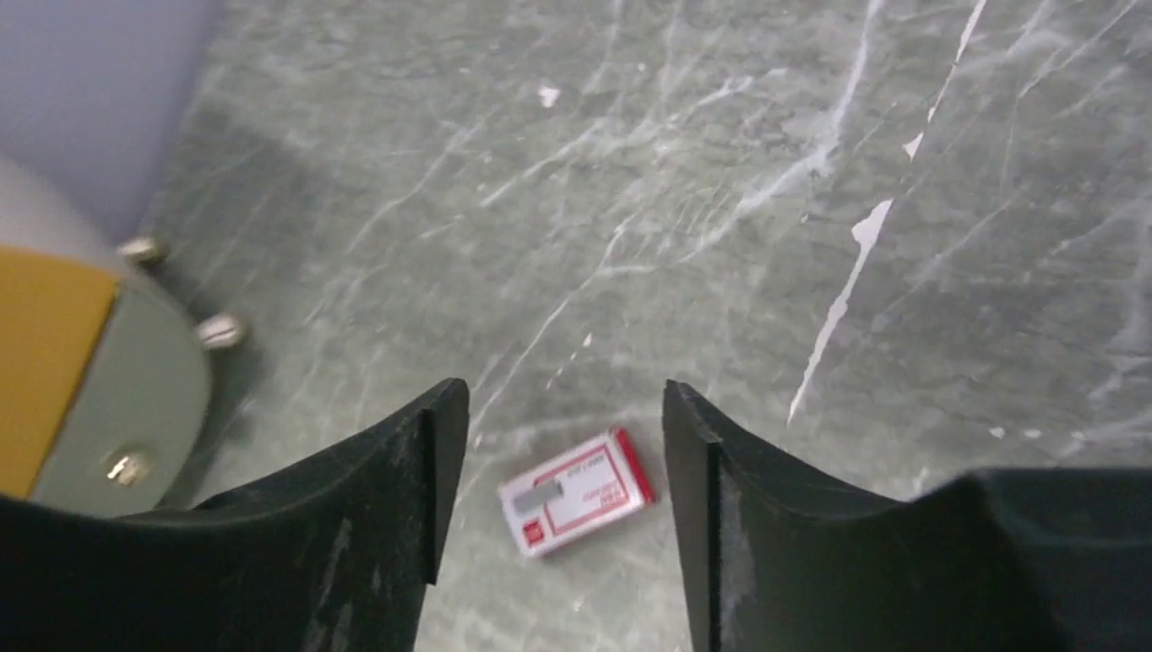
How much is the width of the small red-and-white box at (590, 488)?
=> The physical width of the small red-and-white box at (590, 488) comes out to 3.6 cm.
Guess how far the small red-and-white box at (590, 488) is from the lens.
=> Seen from the camera, the small red-and-white box at (590, 488) lies at a depth of 26.8 cm.
